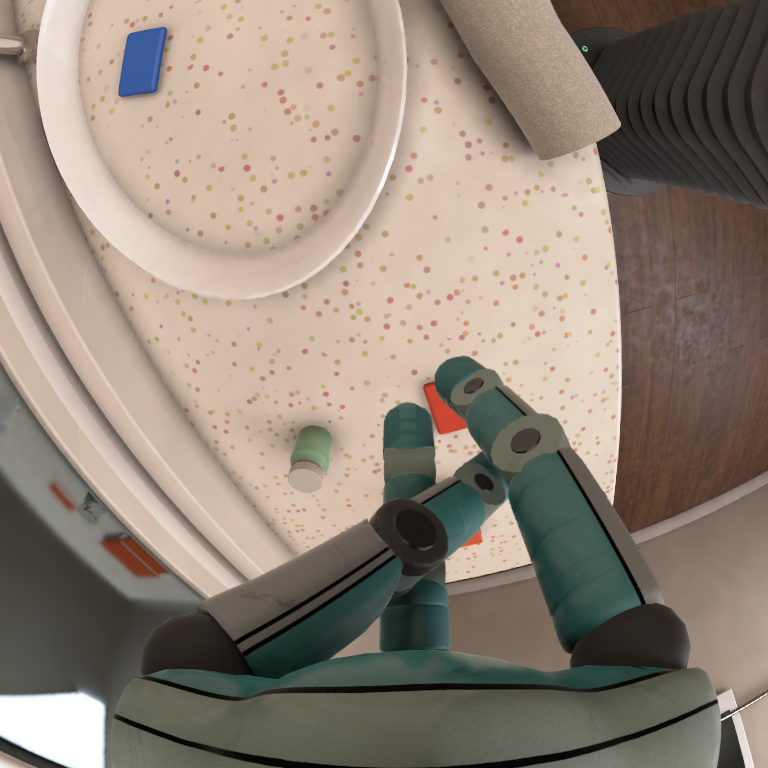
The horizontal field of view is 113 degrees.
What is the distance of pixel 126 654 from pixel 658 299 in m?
1.937

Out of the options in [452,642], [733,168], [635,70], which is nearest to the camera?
[733,168]

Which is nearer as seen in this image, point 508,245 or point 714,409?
point 508,245

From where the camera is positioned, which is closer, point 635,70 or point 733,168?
point 733,168

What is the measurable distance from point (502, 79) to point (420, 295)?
26.6 centimetres

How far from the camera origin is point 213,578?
579 mm

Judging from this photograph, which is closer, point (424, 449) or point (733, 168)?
point (424, 449)

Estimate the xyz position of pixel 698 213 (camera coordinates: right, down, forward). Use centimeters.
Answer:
(128.4, -69.6, 112.1)

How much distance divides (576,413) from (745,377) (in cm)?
196.3

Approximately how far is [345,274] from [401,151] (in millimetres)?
159

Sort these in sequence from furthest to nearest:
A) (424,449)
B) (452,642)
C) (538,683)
(452,642)
(424,449)
(538,683)

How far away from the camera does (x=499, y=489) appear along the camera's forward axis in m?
0.106

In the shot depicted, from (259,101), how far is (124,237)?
0.226 metres

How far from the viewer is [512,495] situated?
76 mm

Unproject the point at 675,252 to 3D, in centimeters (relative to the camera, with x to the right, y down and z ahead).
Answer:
(119.2, -53.8, 122.2)

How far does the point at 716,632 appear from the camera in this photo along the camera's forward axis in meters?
1.349

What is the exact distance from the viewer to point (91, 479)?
0.411 meters

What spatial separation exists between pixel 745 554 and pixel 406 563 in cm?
302.6

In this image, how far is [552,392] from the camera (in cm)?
53.1

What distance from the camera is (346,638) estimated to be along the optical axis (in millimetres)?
57

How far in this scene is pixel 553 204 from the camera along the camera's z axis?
394 millimetres

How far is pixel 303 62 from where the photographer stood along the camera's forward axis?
31.7 cm

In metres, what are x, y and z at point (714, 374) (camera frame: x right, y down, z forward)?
(1.707, -0.049, 1.510)
